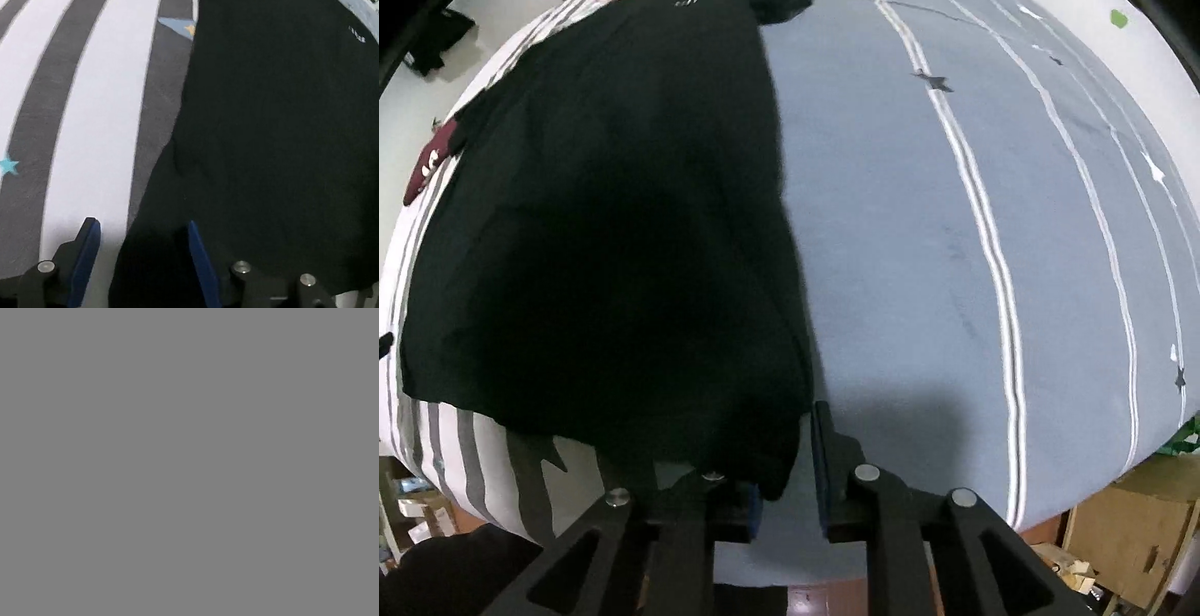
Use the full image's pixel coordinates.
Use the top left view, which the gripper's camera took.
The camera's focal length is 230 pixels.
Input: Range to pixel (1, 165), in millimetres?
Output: 103 mm
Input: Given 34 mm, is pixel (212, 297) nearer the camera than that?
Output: no
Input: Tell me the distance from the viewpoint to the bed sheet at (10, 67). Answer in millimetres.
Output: 123 mm
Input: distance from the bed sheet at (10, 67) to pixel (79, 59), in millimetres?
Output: 56 mm
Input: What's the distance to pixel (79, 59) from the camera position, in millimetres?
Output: 141 mm
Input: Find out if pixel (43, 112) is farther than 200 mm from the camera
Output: no
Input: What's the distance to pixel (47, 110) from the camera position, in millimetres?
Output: 123 mm
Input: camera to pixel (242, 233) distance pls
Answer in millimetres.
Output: 133 mm
